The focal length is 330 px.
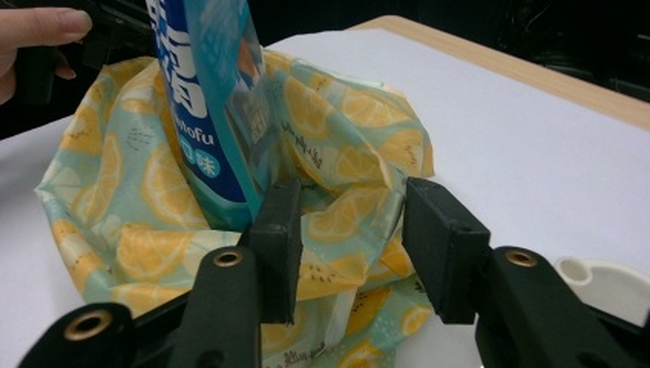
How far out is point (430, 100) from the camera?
35.5 cm

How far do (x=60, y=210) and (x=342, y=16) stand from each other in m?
1.45

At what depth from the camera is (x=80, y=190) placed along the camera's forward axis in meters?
0.18

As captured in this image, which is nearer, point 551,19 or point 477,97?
point 477,97

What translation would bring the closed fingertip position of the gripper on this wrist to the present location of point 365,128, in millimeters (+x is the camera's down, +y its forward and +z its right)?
(-33, 48, 11)

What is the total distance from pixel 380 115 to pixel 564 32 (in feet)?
6.58

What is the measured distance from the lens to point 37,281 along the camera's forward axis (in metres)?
0.23

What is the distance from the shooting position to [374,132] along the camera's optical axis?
0.16 metres

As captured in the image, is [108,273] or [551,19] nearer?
[108,273]

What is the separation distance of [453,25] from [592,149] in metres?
1.40

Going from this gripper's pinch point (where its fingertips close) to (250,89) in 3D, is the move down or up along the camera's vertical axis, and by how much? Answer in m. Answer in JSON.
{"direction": "up", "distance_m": 0.047}

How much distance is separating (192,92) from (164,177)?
0.166 feet

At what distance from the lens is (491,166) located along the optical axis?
281 mm

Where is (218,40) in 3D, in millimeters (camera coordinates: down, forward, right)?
(-50, 116, -37)

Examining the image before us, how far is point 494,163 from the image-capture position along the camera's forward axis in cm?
28.3

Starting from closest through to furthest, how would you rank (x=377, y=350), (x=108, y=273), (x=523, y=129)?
(x=108, y=273) < (x=377, y=350) < (x=523, y=129)

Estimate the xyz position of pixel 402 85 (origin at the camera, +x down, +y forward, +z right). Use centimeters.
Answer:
(-11.2, 38.0, 8.9)

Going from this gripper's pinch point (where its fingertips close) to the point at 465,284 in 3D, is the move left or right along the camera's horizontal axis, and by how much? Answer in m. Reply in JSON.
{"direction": "right", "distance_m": 0.023}

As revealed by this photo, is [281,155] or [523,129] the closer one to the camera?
[281,155]

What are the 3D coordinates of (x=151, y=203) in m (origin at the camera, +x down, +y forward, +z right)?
(0.009, 0.150, -0.078)

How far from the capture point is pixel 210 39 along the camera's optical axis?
0.370 feet

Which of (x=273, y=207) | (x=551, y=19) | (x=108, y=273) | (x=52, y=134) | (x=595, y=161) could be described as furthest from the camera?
(x=551, y=19)

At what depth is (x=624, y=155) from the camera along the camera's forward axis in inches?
11.07

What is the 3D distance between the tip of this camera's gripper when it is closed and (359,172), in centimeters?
4.0

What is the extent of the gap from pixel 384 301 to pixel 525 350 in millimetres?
118

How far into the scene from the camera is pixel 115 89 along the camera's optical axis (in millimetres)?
258

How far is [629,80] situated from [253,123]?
1946 millimetres
